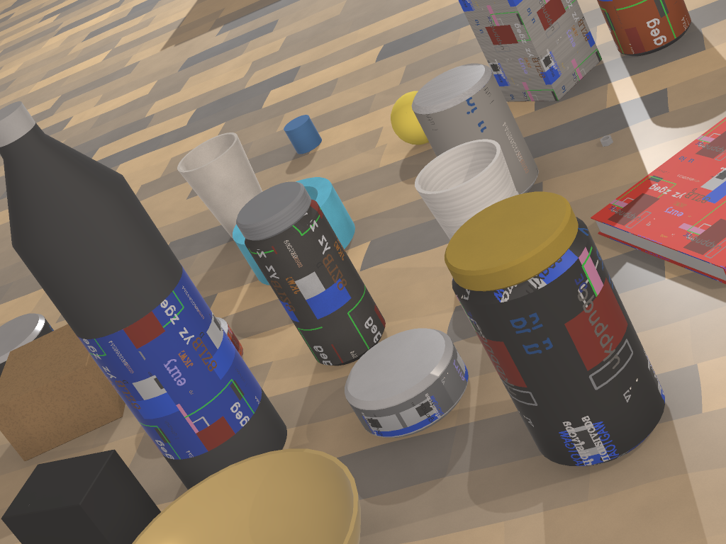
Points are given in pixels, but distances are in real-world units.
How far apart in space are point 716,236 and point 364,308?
0.889 ft

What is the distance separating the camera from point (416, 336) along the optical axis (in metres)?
0.908

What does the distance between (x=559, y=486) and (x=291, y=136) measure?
73.0 centimetres

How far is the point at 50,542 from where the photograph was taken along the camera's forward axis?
35.76 inches

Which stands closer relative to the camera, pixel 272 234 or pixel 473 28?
pixel 272 234

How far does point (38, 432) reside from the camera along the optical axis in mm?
1102

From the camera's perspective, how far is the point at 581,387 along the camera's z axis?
0.724m

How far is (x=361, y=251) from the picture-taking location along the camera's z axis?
1.145m

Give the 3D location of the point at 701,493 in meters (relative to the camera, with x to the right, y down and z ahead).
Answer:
(0.188, 0.123, 0.700)

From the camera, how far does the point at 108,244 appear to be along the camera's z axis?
0.831m

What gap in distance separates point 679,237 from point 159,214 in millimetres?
743

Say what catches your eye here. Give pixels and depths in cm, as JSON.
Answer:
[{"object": "jar", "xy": [310, 273], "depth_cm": 94.8}, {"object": "box", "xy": [81, 503], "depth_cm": 87.3}]

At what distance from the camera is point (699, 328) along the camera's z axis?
2.696 feet

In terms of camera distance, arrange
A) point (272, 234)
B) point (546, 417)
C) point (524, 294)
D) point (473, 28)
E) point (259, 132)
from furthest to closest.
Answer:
point (259, 132) → point (473, 28) → point (272, 234) → point (546, 417) → point (524, 294)

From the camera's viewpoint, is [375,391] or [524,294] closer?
[524,294]

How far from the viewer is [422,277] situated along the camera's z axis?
1052 mm

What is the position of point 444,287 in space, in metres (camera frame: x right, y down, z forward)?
(0.066, 0.013, 1.020)

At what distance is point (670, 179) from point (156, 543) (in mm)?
464
